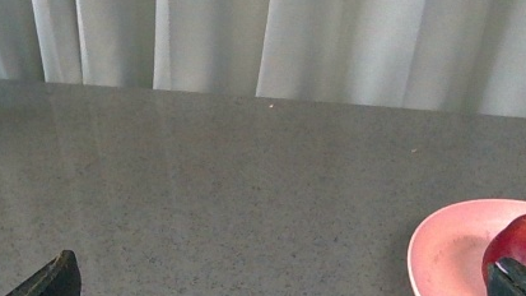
Prompt: To centre the plate at x=446, y=246, which direction would be productive to pan, left or right?
A. right
B. left
Response: A.

Prompt: Is a rightward sweep from the image centre the one that risks meeting the plate at x=446, y=246?
A. yes
B. no
Response: A.

